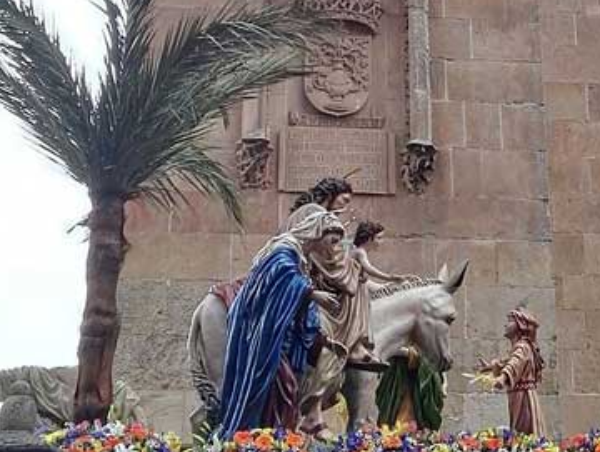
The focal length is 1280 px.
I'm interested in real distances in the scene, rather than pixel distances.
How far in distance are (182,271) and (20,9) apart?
399 centimetres

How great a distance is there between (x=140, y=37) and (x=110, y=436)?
13.9 feet

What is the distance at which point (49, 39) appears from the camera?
11264mm

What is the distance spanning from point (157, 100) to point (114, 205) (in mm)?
1024

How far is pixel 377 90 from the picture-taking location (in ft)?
50.6

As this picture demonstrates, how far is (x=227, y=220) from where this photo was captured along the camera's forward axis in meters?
14.6

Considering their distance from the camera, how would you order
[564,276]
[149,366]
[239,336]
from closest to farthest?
[239,336], [149,366], [564,276]

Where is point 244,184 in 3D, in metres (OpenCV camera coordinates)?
(-0.63, -0.47, 14.63)

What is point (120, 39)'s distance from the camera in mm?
11519

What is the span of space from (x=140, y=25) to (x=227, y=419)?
3.95 metres

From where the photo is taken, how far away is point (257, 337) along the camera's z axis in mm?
9635

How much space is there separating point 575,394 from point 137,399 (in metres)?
6.00

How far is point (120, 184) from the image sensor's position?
1066 cm

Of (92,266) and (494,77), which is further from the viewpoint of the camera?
(494,77)

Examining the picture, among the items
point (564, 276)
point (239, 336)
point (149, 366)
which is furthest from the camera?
point (564, 276)

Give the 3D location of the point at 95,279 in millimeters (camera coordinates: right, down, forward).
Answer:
(-1632, 429, 10339)

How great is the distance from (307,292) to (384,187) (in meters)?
5.35

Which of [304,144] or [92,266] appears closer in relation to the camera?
[92,266]

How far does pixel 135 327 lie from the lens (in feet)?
46.0

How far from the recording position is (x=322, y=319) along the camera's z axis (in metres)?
10.2

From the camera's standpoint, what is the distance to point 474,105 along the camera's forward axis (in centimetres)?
1530

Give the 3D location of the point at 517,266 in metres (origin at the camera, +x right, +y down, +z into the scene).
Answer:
(2.48, 0.45, 14.52)
